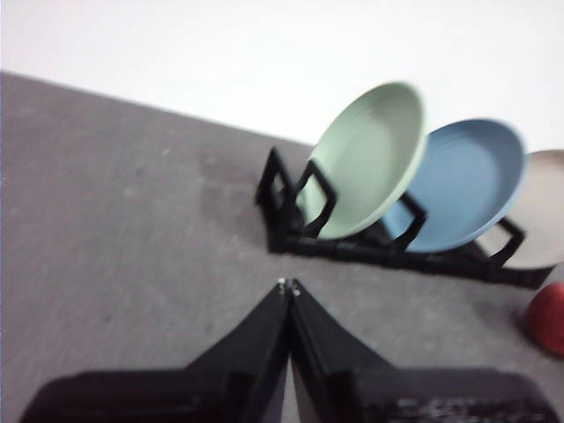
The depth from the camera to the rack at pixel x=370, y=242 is 49 centimetres.
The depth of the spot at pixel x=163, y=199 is 46 centimetres.
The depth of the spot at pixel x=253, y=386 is 7 centimetres.
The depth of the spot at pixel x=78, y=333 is 27 centimetres.
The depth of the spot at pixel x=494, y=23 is 78 centimetres.
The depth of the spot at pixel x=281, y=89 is 78 centimetres.
